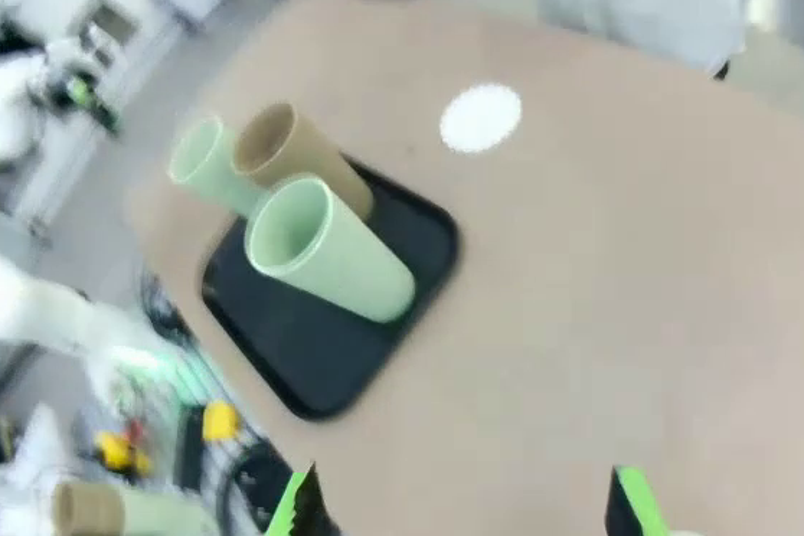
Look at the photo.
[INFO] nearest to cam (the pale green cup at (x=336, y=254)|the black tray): The pale green cup.
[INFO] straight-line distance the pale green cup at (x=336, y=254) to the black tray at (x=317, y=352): 17.8 centimetres.
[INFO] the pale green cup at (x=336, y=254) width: 7.3 centimetres.
